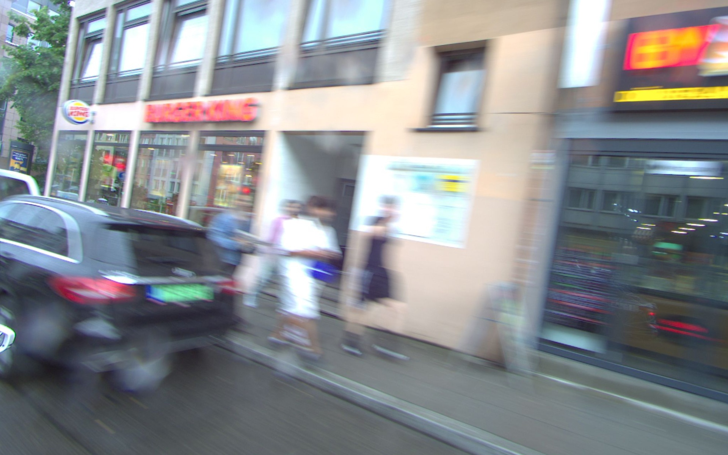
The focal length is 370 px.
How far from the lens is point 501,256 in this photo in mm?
4747

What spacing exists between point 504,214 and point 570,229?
760mm

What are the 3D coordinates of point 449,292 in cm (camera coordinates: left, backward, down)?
(-113, -507, 71)

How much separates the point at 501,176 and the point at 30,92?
2524 cm

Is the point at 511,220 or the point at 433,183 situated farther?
the point at 433,183

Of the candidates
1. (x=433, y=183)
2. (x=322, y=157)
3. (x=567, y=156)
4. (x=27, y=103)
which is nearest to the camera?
(x=567, y=156)

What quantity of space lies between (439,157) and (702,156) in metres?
2.82

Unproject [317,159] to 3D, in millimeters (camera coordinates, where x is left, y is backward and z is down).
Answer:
(1013, -7956, -1611)

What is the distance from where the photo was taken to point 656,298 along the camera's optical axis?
5.02m

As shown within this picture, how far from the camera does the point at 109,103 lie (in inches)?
409

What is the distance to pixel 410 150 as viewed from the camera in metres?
5.52

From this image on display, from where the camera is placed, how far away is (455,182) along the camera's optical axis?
16.7 feet

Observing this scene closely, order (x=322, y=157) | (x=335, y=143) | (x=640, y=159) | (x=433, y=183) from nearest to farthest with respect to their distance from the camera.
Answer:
1. (x=640, y=159)
2. (x=433, y=183)
3. (x=335, y=143)
4. (x=322, y=157)

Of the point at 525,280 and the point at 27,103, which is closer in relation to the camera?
the point at 525,280

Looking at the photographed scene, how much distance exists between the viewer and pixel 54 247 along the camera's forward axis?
10.0 ft

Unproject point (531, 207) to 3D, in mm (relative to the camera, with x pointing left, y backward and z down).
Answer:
(-2004, -4520, -349)

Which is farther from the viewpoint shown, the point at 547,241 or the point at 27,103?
the point at 27,103

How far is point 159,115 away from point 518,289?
28.5ft

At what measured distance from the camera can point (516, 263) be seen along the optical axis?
4.67 m

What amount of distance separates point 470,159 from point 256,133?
13.8ft

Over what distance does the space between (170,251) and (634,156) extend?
15.9 ft

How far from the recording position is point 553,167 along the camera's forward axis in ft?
14.8

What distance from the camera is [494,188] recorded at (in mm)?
4858
